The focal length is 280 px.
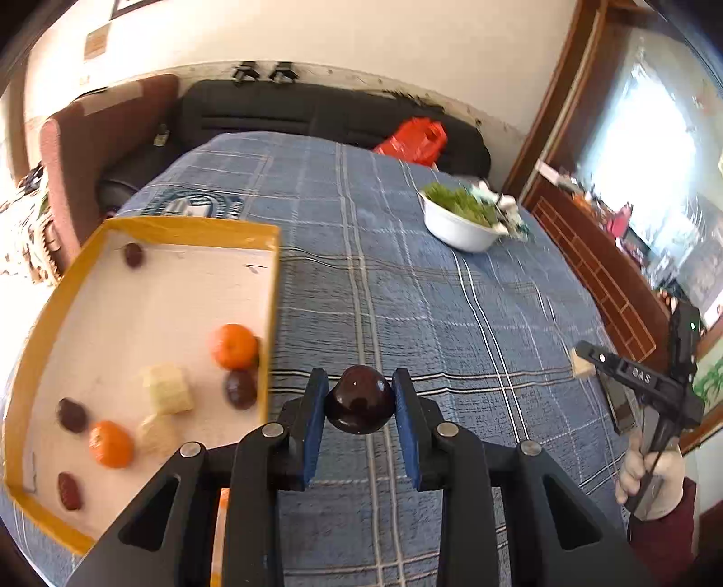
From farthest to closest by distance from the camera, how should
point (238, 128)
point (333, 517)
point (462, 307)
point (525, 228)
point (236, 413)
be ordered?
point (238, 128) → point (525, 228) → point (462, 307) → point (236, 413) → point (333, 517)

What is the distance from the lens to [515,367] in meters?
0.28

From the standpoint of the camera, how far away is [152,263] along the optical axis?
0.24 metres

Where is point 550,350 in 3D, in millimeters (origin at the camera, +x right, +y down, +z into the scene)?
(263, 64, 315)

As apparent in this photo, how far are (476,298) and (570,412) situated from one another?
20.0 cm

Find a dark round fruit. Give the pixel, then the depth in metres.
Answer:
(360, 405), 0.101 metres

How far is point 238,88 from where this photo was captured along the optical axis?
1.04 m

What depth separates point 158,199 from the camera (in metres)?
0.31

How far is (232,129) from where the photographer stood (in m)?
1.13

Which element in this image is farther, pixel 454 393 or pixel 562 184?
pixel 562 184

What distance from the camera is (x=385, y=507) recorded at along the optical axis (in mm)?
159

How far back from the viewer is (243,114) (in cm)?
110.2

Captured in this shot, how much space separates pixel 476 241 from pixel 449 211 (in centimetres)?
6.2

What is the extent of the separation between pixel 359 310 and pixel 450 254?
0.18m

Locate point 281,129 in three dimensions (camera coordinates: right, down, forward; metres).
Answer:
(-0.401, -0.899, 1.182)

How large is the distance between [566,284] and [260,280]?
21.18 inches

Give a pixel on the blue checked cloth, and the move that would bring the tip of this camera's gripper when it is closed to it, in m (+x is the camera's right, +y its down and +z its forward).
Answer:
[452, 316], offset (0.107, -0.021, 0.180)

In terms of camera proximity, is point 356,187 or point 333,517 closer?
point 333,517

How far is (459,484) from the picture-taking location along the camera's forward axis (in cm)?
5.5
